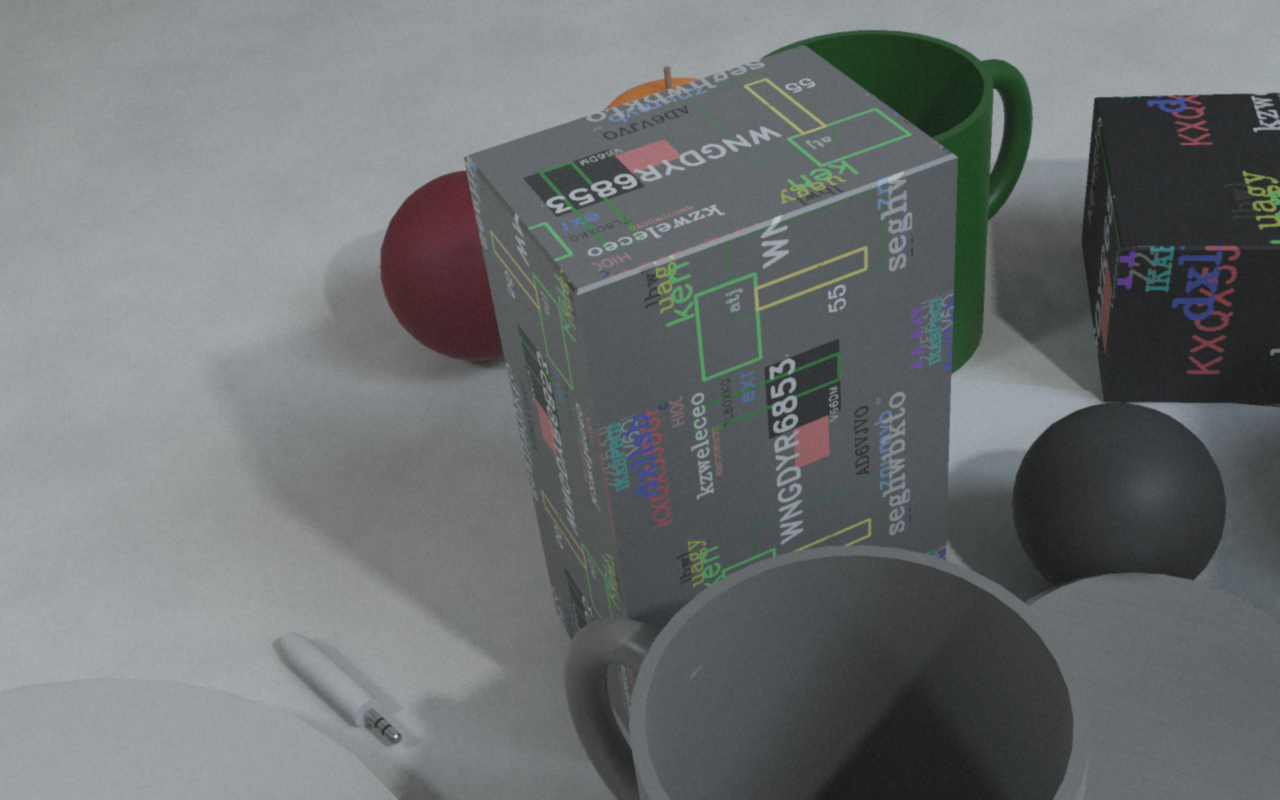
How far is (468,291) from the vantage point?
0.515 m

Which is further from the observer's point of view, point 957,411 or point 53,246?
point 53,246

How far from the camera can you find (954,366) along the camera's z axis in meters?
0.525

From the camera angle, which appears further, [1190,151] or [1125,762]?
[1190,151]

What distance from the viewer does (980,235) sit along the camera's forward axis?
50.5 cm

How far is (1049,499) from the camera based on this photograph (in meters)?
0.413

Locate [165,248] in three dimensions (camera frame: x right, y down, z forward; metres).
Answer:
(-0.197, -0.063, 0.642)

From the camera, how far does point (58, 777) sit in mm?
418

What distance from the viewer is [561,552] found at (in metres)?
0.417

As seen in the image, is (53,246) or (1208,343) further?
(53,246)

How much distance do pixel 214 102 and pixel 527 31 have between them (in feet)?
0.509

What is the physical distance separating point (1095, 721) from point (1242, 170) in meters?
0.213

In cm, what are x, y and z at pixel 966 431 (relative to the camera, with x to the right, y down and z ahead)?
(10.6, 1.0, 50.2)

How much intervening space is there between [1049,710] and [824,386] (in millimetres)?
91

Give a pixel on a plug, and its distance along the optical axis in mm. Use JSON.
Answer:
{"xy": [337, 684], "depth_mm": 436}

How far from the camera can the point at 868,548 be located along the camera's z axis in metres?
0.323

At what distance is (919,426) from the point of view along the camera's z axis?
379 millimetres

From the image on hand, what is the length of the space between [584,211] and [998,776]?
0.154 m
